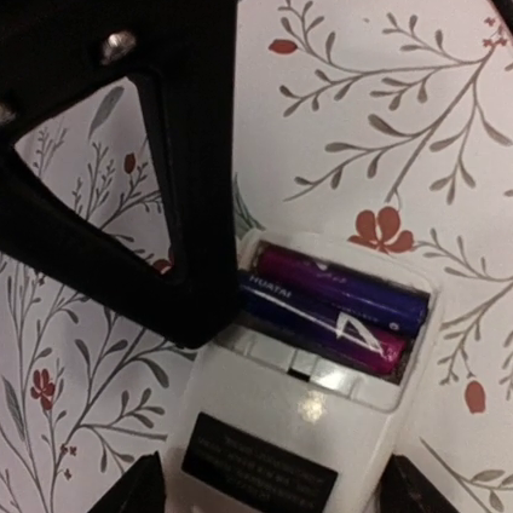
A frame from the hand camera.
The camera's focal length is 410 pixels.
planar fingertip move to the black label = 2 mm left, 6 mm up
